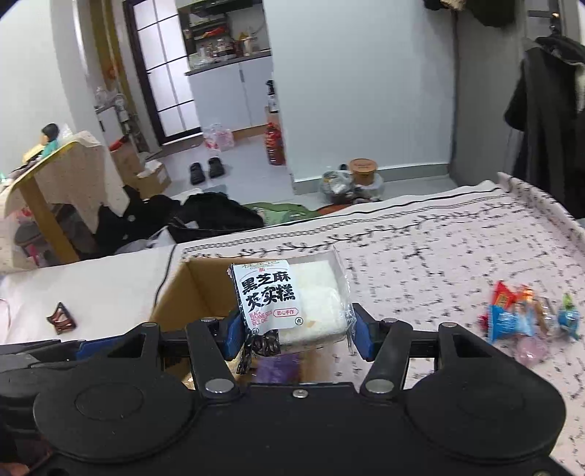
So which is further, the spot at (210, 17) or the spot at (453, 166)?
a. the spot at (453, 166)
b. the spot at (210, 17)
b
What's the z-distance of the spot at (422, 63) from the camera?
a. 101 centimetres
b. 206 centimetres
a
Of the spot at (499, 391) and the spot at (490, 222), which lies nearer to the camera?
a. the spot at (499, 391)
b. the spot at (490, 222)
a
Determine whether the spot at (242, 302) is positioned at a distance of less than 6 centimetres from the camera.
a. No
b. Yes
a
